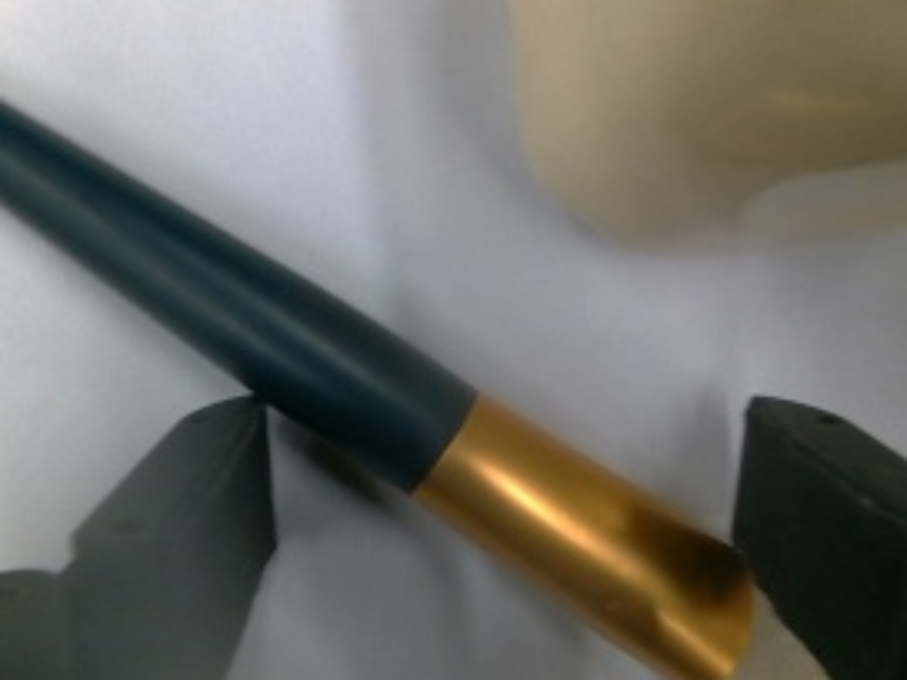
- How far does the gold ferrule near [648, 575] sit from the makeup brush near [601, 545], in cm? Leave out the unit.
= 0.6
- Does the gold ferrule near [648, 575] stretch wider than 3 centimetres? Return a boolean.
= false
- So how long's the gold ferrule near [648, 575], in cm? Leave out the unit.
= 4.2
